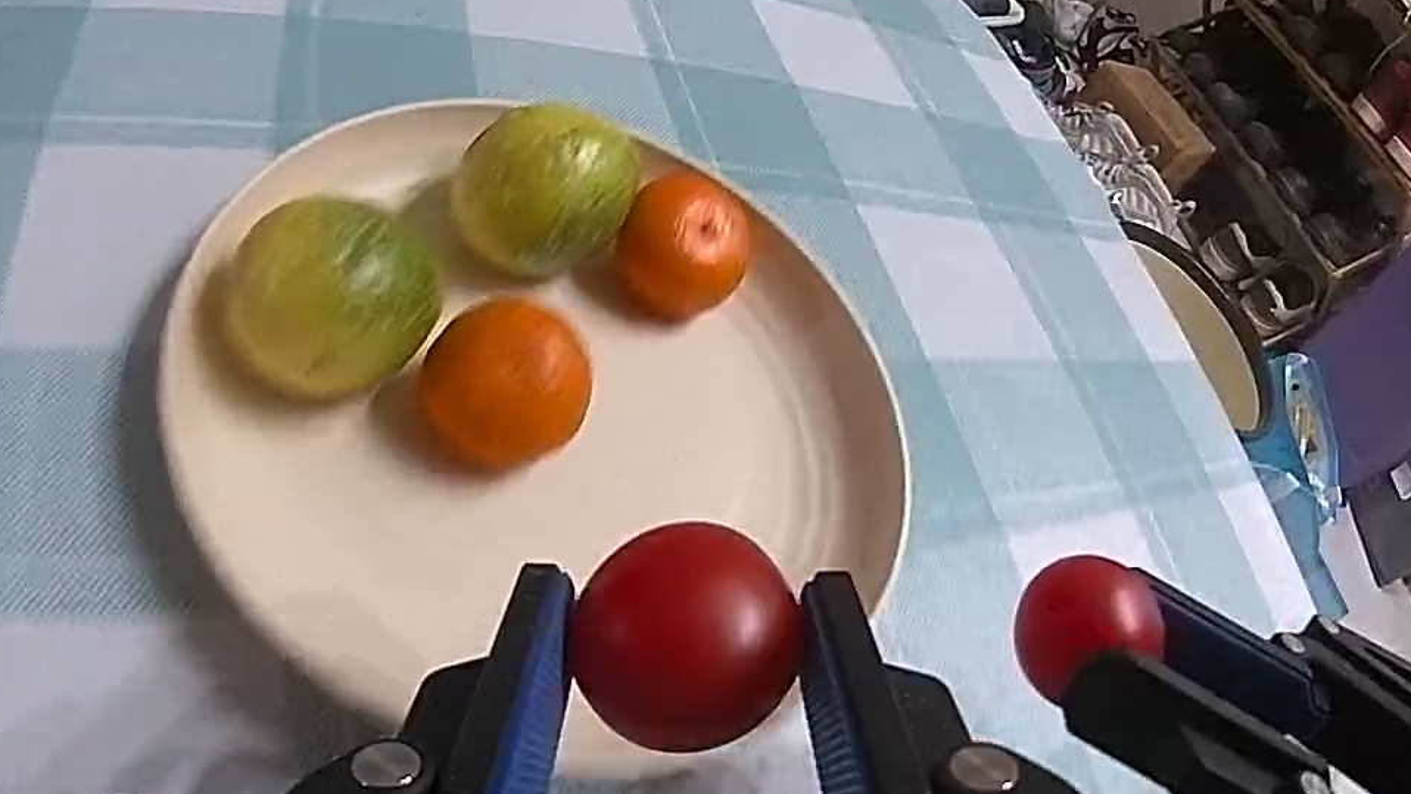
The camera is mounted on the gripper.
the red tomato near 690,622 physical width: 3.1 centimeters.
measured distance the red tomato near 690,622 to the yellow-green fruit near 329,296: 11.8 centimeters.
